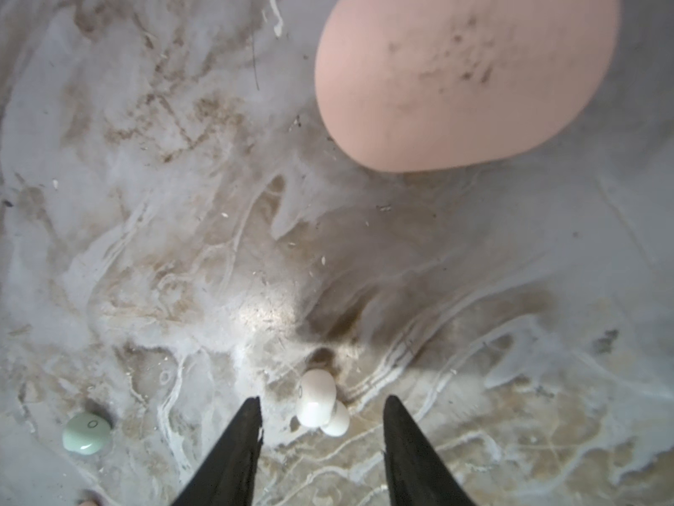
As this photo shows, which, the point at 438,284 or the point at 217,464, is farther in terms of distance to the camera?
the point at 438,284

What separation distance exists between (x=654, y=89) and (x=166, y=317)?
0.580ft

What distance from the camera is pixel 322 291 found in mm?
107

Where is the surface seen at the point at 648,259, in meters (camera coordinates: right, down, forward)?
(0.092, 0.002, 0.088)

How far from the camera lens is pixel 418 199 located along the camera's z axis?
0.304 ft

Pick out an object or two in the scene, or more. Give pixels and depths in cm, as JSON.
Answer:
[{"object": "table", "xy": [143, 262], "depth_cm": 11.6}, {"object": "white earbud", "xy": [316, 401], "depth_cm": 11.0}]

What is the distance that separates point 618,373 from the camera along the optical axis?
3.92 inches

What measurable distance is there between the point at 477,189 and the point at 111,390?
0.19 meters

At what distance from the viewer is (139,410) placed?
0.467ft

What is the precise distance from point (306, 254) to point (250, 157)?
0.04m

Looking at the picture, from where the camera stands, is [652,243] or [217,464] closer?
[217,464]

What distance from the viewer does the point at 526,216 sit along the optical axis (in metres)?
0.09

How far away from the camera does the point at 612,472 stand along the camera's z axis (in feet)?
0.36

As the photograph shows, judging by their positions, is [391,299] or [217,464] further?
[391,299]

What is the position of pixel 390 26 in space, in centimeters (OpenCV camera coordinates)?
(1.1, -4.4, 5.8)

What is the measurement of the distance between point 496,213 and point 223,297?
0.339ft

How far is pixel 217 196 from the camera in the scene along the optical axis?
10.3 centimetres

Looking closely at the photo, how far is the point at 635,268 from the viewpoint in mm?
89
